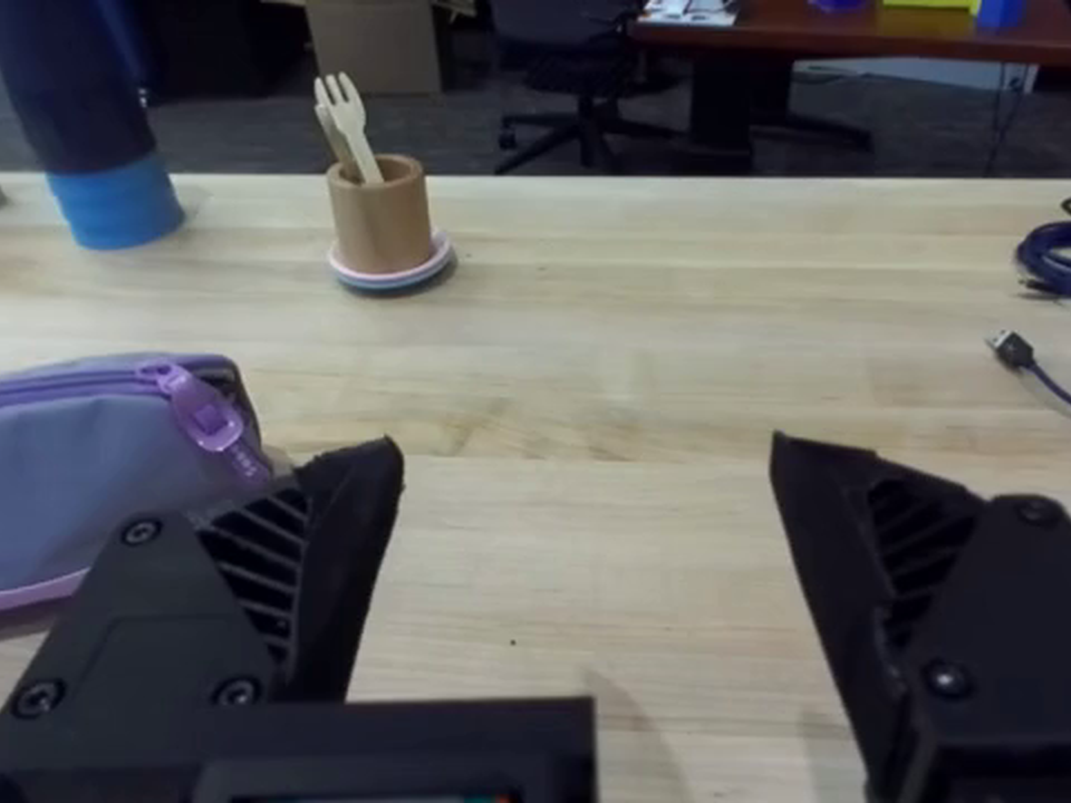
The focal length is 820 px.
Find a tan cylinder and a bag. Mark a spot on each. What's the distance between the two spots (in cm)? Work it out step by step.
Tan cylinder: pixel (380, 210), depth ≈ 48.8 cm
Bag: pixel (14, 465), depth ≈ 30.2 cm
Offset across the image ≈ 16.3 cm
Depth offset = 48.8 − 30.2 = 18.6 cm
Straight-line distance = √(offset across the image² + depth offset²) = √(16.3² + 18.6²) = 24.7 cm
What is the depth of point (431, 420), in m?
0.428
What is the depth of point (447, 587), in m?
0.347
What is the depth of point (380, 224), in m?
0.493
